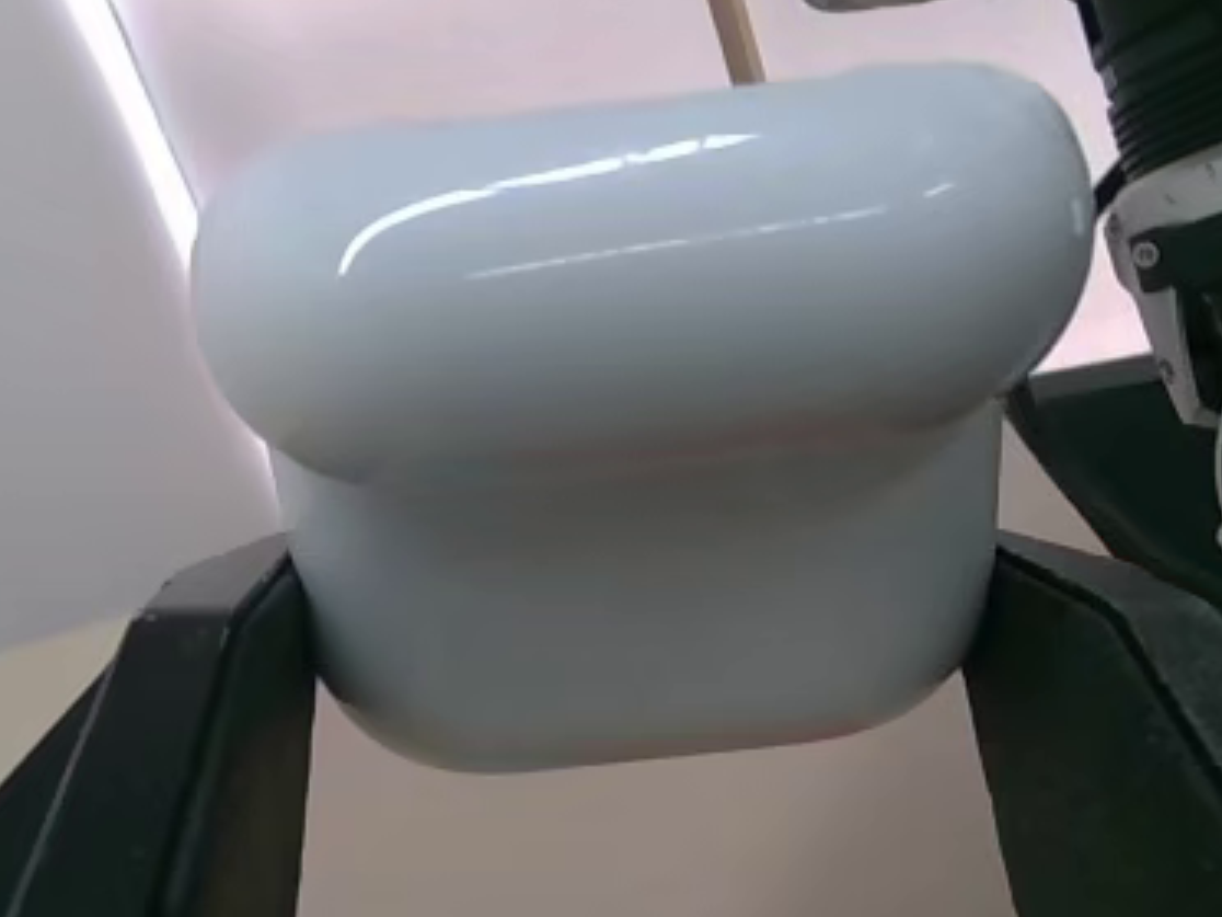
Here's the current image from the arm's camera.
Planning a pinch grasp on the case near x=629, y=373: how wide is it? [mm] Approximately 45 millimeters.
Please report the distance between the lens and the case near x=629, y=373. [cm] Approximately 7.1 centimeters.
